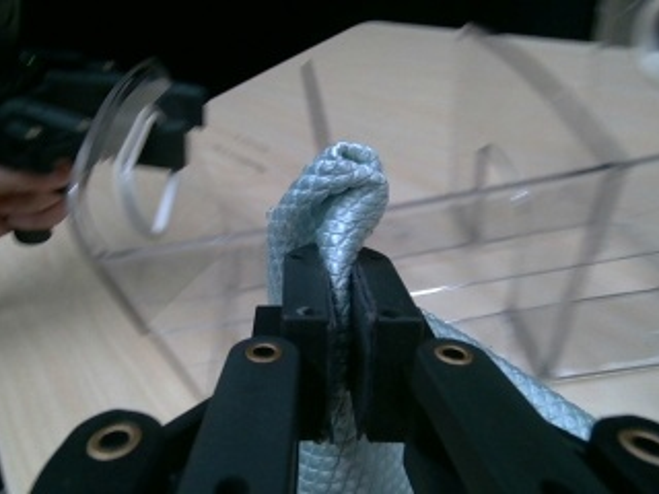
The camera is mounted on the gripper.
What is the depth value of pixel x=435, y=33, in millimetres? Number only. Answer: 585
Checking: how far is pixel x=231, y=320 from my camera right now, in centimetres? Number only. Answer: 28
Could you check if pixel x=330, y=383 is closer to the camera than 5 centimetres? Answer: no
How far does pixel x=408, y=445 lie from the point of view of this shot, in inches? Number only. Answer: 3
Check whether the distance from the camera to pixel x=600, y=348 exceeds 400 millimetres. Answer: no
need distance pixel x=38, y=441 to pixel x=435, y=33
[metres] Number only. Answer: 0.60
